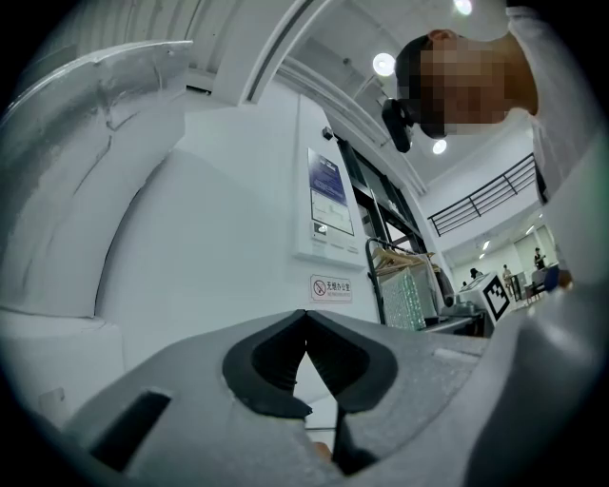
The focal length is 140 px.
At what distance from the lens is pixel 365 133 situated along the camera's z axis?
3090 millimetres

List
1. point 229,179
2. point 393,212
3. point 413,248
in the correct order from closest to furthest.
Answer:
point 229,179 < point 393,212 < point 413,248

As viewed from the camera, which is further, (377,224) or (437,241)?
(437,241)

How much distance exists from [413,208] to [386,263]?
453.1 cm

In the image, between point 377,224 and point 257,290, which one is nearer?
point 257,290

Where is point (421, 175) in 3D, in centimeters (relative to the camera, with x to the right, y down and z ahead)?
(452.3, -255.8, 441.1)

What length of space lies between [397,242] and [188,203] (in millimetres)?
3420

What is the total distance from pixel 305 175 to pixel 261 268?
0.593 m

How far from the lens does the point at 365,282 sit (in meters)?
0.730

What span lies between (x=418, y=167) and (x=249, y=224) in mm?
6298

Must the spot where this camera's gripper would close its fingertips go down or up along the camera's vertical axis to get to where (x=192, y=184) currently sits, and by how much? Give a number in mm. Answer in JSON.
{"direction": "up", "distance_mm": 266}

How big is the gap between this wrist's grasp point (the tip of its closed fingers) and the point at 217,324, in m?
0.381

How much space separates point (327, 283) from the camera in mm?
613

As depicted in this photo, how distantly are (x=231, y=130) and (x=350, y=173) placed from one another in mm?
2374

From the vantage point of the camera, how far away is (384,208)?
2245 mm

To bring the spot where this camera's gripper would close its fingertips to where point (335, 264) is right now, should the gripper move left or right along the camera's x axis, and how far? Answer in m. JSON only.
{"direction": "right", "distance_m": 0.138}

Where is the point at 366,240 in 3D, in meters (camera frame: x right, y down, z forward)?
(0.402, -0.005, 0.891)

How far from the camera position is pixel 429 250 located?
3363 millimetres

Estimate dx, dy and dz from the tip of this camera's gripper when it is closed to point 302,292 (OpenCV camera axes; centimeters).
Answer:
(-1.9, 14.4, 41.9)

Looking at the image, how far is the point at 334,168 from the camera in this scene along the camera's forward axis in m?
1.057

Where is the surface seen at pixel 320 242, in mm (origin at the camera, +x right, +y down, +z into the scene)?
(67, 5, 629)

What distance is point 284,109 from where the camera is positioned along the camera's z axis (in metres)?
1.208

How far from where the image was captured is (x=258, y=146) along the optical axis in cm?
72.9

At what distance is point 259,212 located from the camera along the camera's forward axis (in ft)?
1.850

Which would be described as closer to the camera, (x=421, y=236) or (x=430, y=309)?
(x=430, y=309)

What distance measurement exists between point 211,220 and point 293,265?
1.126 ft

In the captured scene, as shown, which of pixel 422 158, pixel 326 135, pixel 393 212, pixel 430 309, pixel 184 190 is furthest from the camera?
pixel 422 158
